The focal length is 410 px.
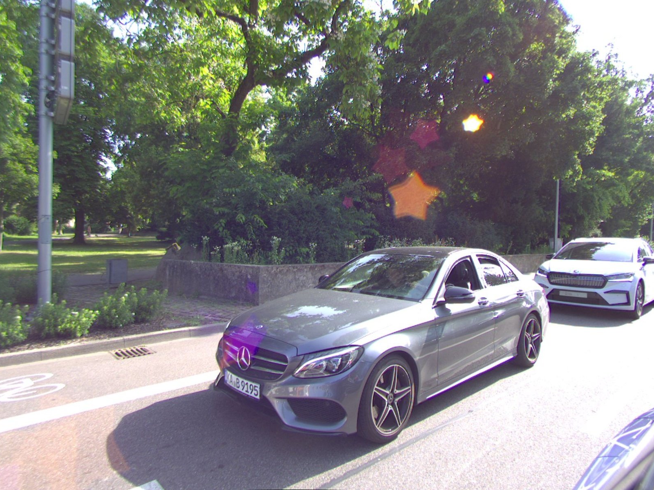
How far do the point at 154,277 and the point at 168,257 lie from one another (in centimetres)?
116

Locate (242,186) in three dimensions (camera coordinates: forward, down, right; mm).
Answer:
(10279, -1442, -2192)

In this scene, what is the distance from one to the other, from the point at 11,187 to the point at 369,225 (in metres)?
19.9

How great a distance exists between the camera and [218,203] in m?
10.4

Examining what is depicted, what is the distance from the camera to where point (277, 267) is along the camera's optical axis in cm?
859

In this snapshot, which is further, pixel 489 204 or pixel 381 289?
pixel 489 204

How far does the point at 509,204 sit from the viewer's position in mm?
20489

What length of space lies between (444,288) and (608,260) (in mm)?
6374

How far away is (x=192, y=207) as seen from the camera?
10426 mm

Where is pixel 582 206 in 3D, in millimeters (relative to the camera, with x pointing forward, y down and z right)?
(23504, -2035, 14024)

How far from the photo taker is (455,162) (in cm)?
1581

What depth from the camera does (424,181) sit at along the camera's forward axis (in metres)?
14.9

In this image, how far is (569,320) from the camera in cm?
788

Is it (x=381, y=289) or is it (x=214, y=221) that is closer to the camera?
(x=381, y=289)

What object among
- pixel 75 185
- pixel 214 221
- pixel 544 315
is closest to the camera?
pixel 544 315

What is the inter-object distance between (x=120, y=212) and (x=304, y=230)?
1199 inches

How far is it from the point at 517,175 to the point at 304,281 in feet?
55.0

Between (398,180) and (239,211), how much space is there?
730cm

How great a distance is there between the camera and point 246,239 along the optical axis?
954cm

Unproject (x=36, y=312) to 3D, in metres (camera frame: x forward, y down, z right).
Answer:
(5.42, 0.91, -4.08)

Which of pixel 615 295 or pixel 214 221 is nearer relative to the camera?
pixel 615 295

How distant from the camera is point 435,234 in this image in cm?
1569

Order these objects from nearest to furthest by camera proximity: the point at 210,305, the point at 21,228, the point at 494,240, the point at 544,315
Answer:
the point at 210,305 → the point at 544,315 → the point at 494,240 → the point at 21,228
